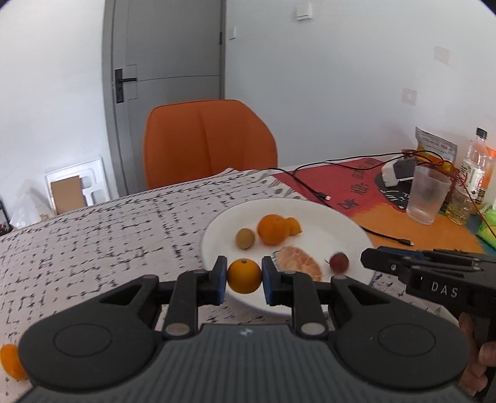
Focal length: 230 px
What is the distance between the camera and the white plate at pixel (341, 226)? Answer: 11.9 inches
What is the distance between the camera and the red lychee at pixel (338, 262)? Answer: 9.6 inches
What is the distance between the camera and the orange chair at pixel (208, 139)? Answer: 30.0 inches
What is the distance between the camera and the peeled citrus segment at pixel (299, 263)? Answer: 9.8 inches
What is the distance between the camera and the brown longan at pixel (245, 238)? Answer: 11.4 inches
How wide is the brown longan at pixel (245, 238) where the fingers would close on it? Answer: 1.0 inches
Compute the norm of the vector from the brown longan at pixel (245, 238) to the orange chair at pixel (208, 139). Answer: 22.0 inches
